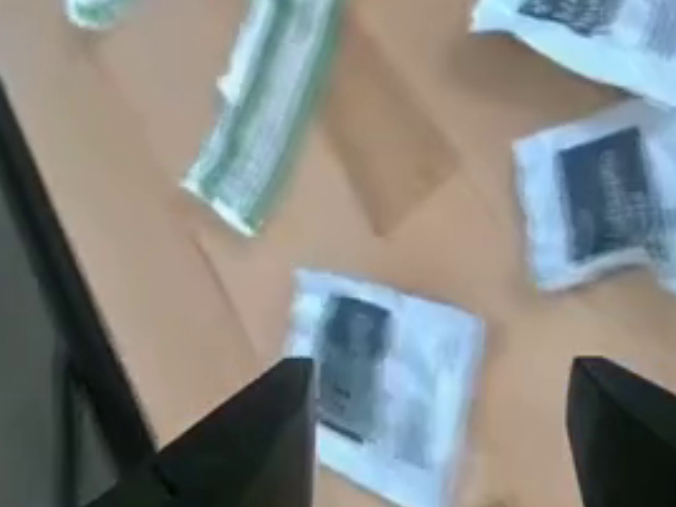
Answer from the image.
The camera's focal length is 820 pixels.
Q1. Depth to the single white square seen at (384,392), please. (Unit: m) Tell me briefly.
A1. Somewhere near 0.21 m.

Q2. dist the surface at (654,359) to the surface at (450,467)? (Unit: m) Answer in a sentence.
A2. I'd say 0.06 m.

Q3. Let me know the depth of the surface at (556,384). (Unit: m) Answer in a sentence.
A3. It's 0.18 m away.

